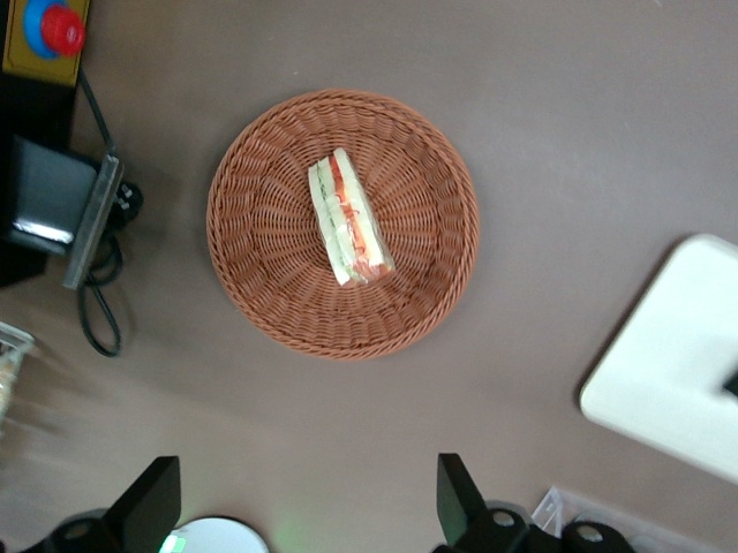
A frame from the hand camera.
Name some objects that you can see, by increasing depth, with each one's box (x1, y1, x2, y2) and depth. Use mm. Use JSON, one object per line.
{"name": "red emergency stop button", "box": [40, 5, 85, 56], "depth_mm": 410}
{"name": "wrapped sandwich", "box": [309, 147, 394, 286], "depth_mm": 416}
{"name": "brown wicker basket", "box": [208, 90, 479, 359], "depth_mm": 531}
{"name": "clear plastic container", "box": [0, 323, 35, 426], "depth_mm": 567}
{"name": "clear plastic container", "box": [532, 487, 730, 553], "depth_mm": 646}

